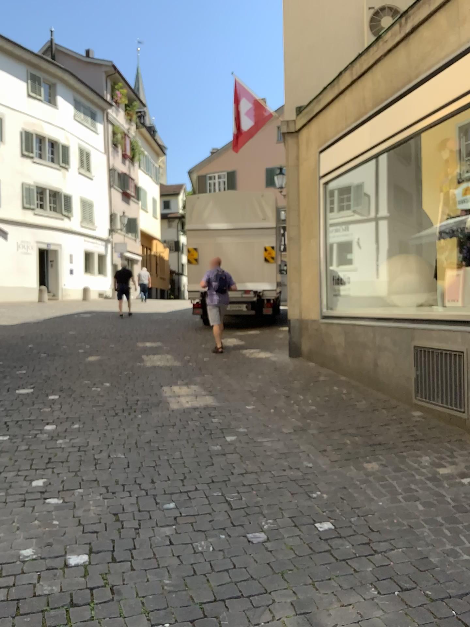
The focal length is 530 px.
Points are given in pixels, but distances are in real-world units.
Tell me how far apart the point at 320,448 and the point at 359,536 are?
1354mm

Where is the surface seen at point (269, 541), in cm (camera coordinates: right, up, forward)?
(18, -123, 281)

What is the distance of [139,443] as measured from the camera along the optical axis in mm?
4324

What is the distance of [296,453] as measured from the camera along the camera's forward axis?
13.5 feet

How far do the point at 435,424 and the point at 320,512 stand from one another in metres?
2.09

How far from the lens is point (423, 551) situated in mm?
2730

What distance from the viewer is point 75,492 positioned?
3.35 meters

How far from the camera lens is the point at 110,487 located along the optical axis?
11.3 feet

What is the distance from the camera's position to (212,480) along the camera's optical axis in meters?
3.59

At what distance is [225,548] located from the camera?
273 cm

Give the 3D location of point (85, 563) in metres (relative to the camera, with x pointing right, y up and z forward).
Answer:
(-0.73, -1.22, 2.54)

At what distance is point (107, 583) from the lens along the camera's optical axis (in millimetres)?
2393

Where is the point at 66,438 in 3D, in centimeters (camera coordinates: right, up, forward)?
(-142, -106, 439)

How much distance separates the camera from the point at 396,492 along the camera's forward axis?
11.3ft
